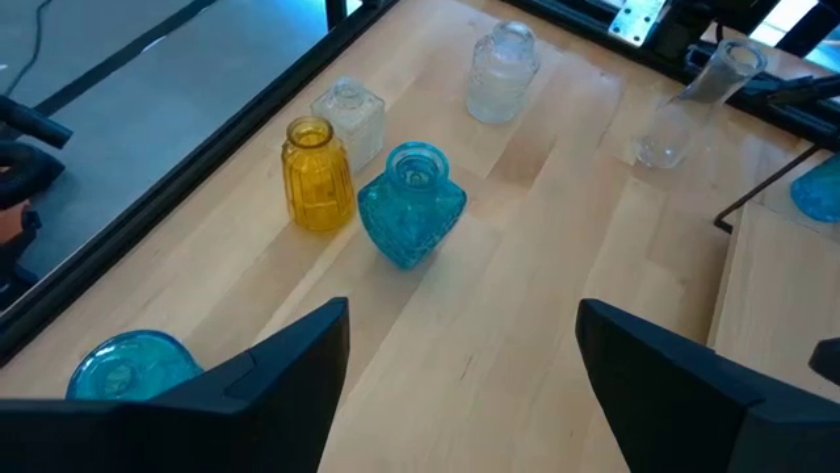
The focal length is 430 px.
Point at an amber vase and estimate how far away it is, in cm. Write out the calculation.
Pixel: (316, 170)
Edge pixels: (286, 178), (348, 168)
Size in pixels = sqrt((348 - 286)^2 + (178 - 168)^2) = 63 px
Actual size: about 5.3 cm
Distance from the camera = focal length * actual size / size in pixels = 430 * 5.3 / 63 = 36.2 cm
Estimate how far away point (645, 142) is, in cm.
51.3
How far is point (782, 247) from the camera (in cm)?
42.0
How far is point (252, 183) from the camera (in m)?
0.44
